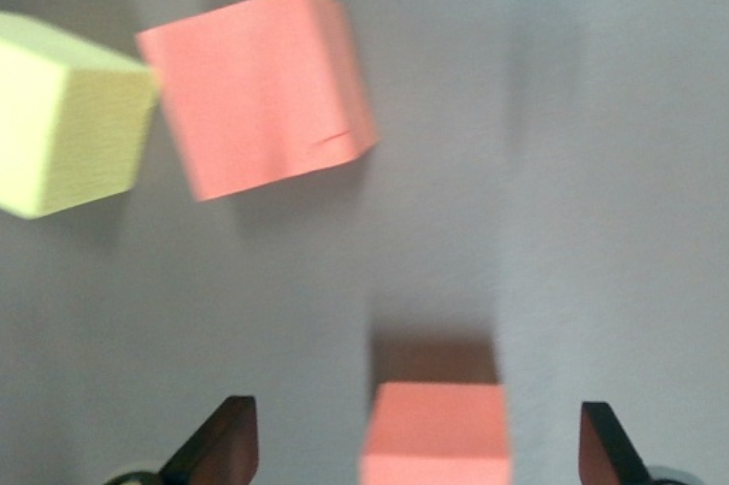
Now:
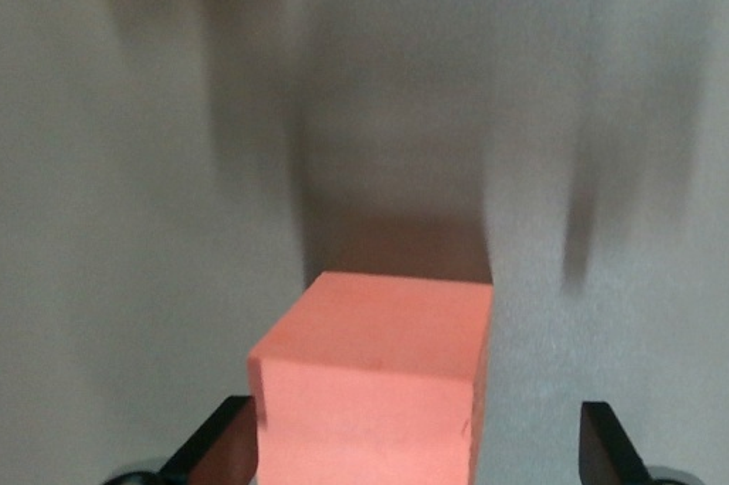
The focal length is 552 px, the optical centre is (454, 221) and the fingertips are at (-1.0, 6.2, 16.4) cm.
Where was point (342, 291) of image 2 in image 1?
[405, 397]
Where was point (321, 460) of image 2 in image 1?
out of view
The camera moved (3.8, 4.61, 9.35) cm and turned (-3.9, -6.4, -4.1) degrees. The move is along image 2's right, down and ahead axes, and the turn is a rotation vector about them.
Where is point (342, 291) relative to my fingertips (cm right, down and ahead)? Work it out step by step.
In image 1: (405, 397)
Lens distortion: small
Corrected for the turn = (405, 397) rotated by (3.9, 6.4, 4.1) degrees = (456, 354)
Disparity in x = 456 - 342 = 114 px
Pixels from centre = 456 - 454 = 2 px
Depth = (focal length * move right - pixels from centre * move ahead) / disparity = (552 * 3.8 - 2 * 9.35) / 114 = (2097.6 - 18.7) / 114 = 2078.9 / 114 = 18.2 cm
Right of the camera = (x - centre x) * depth / focal length = (342 - 454) * 18.2 / 552 = -3.7 cm
Down from the camera = (y - centre y) * depth / focal length = (291 - 221) * 18.2 / 552 = 2.3 cm
From the fingertips = (right, down, depth) - fingertips = (-3.7, 2.3, 18.2) - (-1.0, 6.2, 16.4) = (-2.7, -3.9, 1.8) cm
Between the fingers? no
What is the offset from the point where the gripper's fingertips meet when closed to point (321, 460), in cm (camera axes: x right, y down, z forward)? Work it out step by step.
In image 1: out of view, so can't triangulate
Estimated depth ≈ 15.0 cm
Right of the camera = (x - centre x) * depth / focal length = (321 - 454) * 15.0 / 552 = -3.6 cm
Down from the camera = (y - centre y) * depth / focal length = (460 - 221) * 15.0 / 552 = 6.5 cm
From the fingertips = (right, down, depth) - fingertips = (-3.6, 6.5, 15.0) - (-1.0, 6.2, 16.4) = (-2.6, 0.3, -1.4) cm
Between the fingers? maybe
